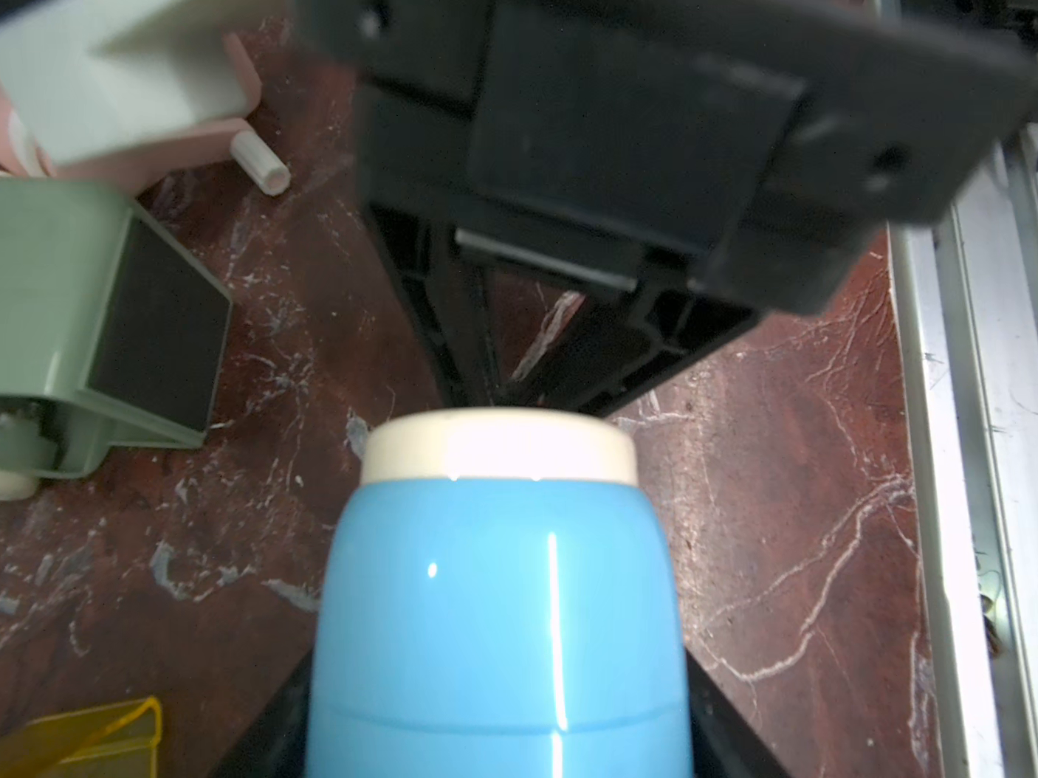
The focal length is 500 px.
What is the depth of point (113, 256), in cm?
11.1
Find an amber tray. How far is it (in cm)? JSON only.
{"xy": [17, 765], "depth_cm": 9.7}
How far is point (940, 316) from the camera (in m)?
0.168
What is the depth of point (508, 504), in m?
0.064
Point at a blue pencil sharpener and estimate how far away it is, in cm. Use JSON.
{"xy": [499, 610], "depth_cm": 5.8}
